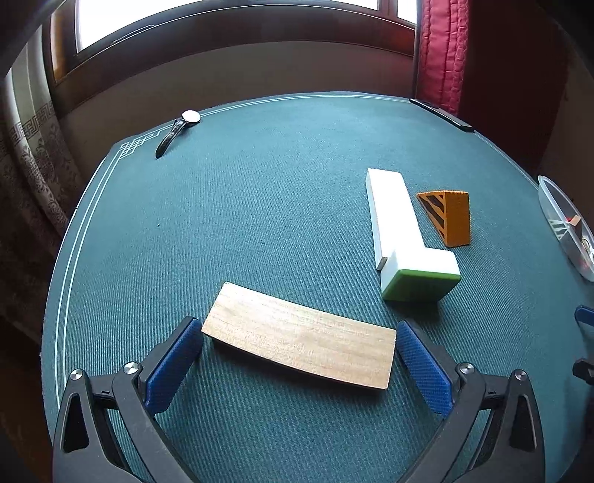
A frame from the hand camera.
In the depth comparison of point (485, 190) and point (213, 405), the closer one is point (213, 405).
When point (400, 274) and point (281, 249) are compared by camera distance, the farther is point (281, 249).
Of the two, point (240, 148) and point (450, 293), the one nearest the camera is point (450, 293).
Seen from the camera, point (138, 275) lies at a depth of 13 cm.
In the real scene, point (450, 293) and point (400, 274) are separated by 6 cm, point to point.
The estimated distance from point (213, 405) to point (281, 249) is 10 cm.
